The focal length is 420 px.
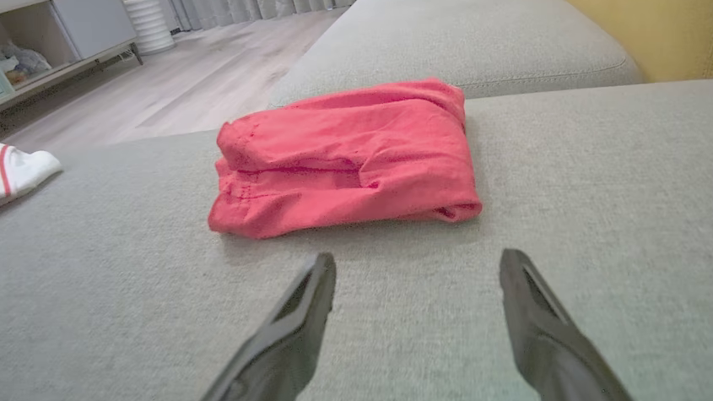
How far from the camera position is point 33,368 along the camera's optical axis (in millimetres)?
210

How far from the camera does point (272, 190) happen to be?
24.3cm

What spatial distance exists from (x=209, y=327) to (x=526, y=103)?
0.304 metres

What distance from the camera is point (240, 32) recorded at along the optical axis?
3.346 m

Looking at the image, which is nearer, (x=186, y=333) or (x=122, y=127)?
(x=186, y=333)

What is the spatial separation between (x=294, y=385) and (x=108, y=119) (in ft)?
7.462

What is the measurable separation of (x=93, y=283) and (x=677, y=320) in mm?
297

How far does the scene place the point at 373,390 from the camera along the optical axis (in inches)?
6.17

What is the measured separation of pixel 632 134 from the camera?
0.877 ft

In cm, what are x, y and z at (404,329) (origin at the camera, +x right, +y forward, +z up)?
(2.0, 17.4, -5.5)

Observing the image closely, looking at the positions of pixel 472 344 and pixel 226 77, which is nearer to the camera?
pixel 472 344

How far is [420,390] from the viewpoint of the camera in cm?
15.2

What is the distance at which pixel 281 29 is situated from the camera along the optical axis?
3.123 m

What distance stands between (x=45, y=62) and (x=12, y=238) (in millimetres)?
2682

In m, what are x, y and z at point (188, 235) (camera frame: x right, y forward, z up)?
(-0.102, 0.270, -0.022)

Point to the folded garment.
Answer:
(348, 159)

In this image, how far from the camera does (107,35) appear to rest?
8.836 feet

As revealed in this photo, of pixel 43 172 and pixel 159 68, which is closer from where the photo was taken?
pixel 43 172
